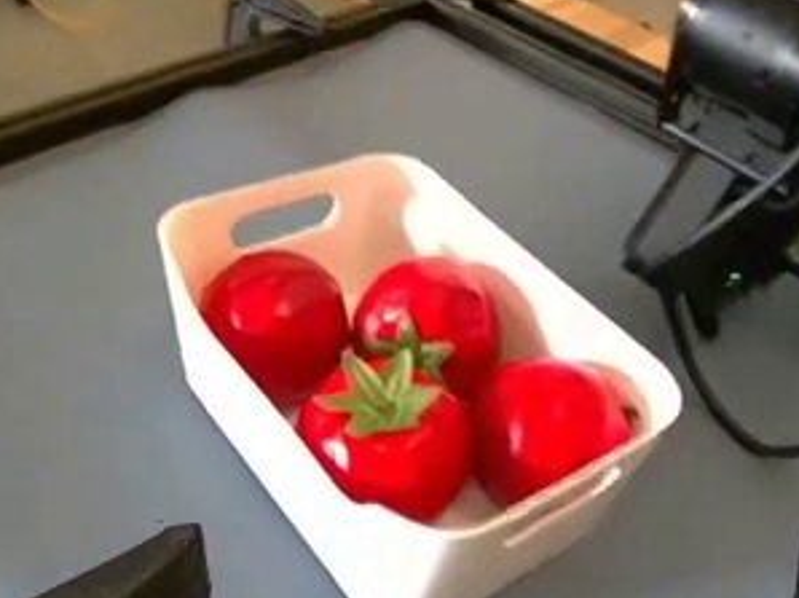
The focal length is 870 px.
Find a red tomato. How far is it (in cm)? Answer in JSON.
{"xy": [274, 315], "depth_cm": 36.0}
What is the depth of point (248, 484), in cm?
36.7
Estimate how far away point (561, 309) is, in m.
0.372
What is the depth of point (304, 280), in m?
0.372
